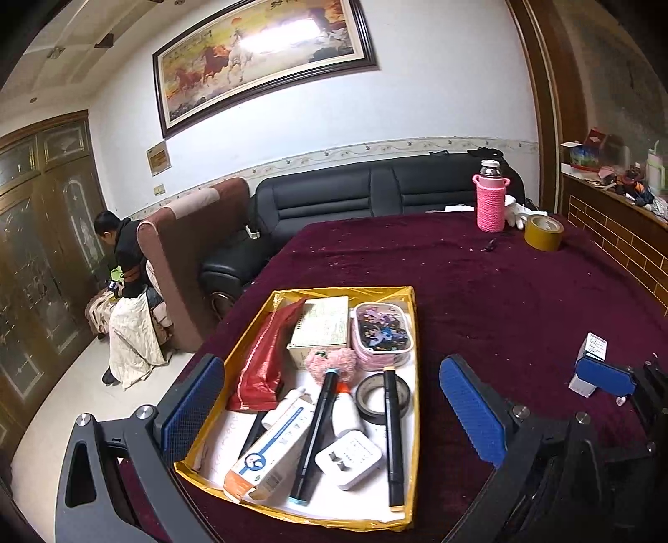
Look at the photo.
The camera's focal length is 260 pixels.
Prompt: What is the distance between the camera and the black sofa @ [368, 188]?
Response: 149.7 cm.

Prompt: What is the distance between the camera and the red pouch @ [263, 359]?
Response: 27.6 cm.

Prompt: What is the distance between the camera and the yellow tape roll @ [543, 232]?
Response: 43.5 cm.

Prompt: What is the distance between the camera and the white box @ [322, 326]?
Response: 31.9 cm.

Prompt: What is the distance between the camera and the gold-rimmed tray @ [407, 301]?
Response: 35.4 cm.

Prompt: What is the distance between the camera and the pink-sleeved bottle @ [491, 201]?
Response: 52.8 cm.

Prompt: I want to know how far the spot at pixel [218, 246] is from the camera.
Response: 150.8 cm.

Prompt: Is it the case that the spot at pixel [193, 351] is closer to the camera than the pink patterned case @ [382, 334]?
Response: No.

